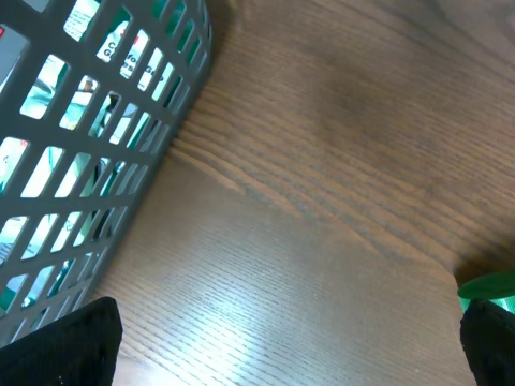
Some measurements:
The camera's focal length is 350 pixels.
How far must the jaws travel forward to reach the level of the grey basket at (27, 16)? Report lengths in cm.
6.8 cm
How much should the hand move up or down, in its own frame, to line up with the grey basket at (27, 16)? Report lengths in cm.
Up 7.5 cm
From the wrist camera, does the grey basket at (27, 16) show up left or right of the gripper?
Left
